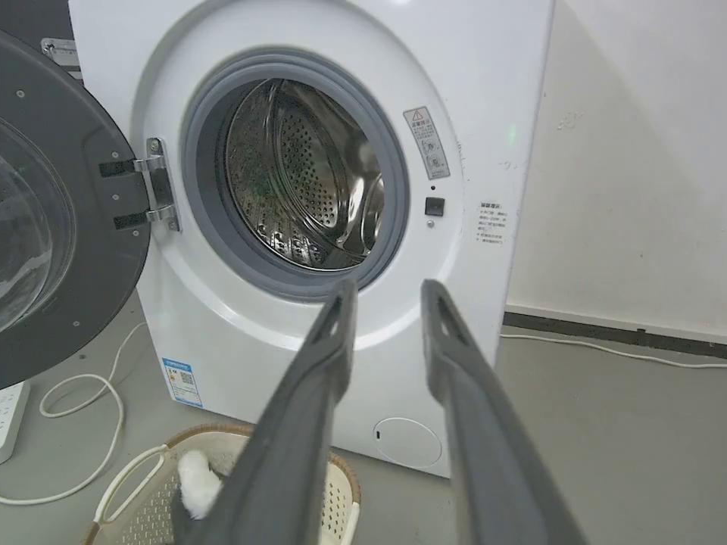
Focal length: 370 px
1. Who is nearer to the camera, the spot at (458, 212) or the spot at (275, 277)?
spot at (458, 212)
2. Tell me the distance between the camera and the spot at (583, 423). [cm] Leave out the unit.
73
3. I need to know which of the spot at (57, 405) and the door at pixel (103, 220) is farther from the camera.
spot at (57, 405)
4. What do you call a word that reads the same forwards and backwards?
A palindrome
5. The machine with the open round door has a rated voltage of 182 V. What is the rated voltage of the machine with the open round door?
182 V
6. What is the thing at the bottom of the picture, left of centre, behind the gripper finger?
It is a light-coloured basket with a brownish rim and something white and dark inside.
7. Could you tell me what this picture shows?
A white front-loading machine stands open on a grey floor, with a basket in front of it and two gripper fingers reaching into view.
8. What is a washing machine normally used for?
It is used for washing clothes and other fabrics.
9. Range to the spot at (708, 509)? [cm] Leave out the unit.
55
